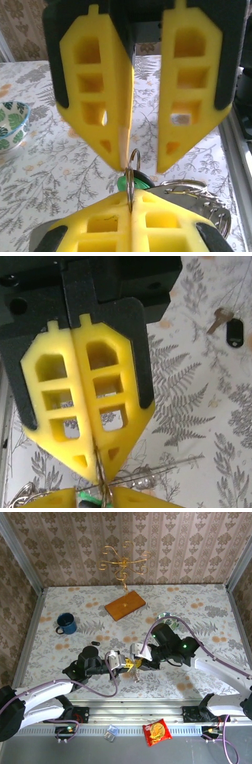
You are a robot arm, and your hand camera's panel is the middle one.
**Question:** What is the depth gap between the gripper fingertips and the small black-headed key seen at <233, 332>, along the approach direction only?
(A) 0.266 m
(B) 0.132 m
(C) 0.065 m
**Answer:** (A) 0.266 m

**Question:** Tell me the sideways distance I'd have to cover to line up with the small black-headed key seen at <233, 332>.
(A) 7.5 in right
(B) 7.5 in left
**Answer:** (A) 7.5 in right

